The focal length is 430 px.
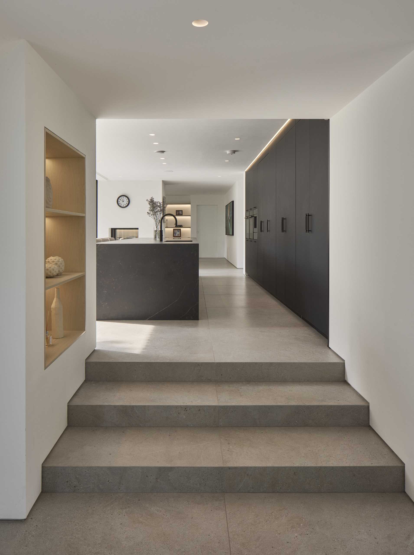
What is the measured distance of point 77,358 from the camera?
308 centimetres

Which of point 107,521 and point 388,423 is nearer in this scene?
point 107,521

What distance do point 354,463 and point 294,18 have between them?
2.32 meters

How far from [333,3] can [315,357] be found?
2479mm

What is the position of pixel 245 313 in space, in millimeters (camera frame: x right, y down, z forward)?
(486, 454, 5367)

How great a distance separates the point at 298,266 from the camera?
5.09 metres

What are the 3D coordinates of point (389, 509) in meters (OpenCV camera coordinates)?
(0.97, 1.23, 2.27)

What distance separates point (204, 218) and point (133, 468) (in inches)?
524

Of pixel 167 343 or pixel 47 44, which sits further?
pixel 167 343

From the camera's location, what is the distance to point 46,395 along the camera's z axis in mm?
2453

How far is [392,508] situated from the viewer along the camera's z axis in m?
2.28

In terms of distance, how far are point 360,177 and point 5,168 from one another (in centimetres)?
227

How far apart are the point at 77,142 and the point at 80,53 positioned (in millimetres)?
860

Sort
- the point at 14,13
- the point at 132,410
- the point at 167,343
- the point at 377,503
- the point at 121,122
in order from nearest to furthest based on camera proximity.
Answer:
the point at 14,13, the point at 377,503, the point at 132,410, the point at 167,343, the point at 121,122

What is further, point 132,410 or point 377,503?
point 132,410

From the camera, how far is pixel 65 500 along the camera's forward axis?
2.32m

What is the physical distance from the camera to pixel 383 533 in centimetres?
206

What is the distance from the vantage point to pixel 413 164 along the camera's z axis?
228cm

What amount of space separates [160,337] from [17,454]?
2.05 meters

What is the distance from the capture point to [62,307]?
3.17m

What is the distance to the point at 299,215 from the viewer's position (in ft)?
16.4

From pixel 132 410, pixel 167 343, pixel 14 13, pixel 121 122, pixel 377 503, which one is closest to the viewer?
pixel 14 13

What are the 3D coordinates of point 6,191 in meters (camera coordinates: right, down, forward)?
(-0.99, -0.42, 2.11)
